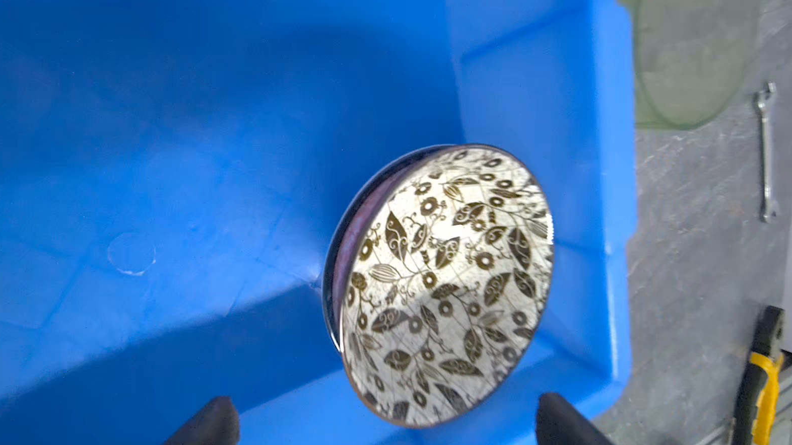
**Direction check: does moving the blue plastic bin at pixel 99,135 to the leaf-patterned bowl at pixel 444,286 mean going left or right in the image?**
Right

**With respect to the picture, does the leaf-patterned bowl at pixel 444,286 head down or up to reach the blue plastic bin at pixel 99,135?**
Up

